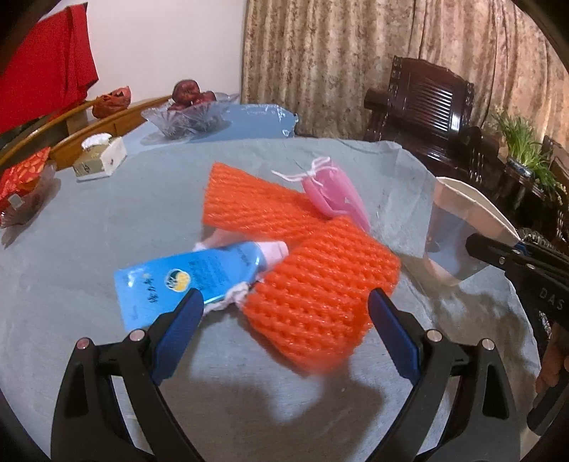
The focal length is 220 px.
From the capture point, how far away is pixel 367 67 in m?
1.427

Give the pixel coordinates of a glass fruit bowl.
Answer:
(189, 114)

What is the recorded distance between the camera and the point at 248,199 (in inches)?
6.70

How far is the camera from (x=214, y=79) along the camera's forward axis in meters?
1.687

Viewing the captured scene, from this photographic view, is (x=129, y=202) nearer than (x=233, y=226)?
No

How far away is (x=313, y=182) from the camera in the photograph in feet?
0.614

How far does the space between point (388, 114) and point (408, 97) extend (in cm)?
49.8

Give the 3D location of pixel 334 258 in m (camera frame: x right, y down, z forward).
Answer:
(0.031, 0.017, 0.140)

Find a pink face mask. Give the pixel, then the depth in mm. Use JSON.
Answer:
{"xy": [334, 192], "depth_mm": 194}

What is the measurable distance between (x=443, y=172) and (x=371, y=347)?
123.8 centimetres

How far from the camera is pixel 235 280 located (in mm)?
149

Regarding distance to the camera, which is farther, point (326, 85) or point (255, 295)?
point (326, 85)

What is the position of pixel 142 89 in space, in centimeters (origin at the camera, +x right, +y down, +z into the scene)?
(-107.4, -107.2, 109.9)

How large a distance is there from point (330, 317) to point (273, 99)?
7.851ft

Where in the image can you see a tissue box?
[100, 160]

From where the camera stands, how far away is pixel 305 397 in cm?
10.7

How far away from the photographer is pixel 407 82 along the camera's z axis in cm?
120.8

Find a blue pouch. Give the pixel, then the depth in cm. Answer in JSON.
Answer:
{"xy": [185, 277], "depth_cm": 13.9}

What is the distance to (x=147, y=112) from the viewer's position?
16.68 inches

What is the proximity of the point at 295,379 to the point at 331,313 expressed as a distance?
51mm

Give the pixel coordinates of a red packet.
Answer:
(21, 174)

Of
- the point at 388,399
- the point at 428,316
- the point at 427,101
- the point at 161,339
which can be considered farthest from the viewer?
the point at 427,101

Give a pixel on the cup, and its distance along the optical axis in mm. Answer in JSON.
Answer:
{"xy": [459, 220], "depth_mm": 132}
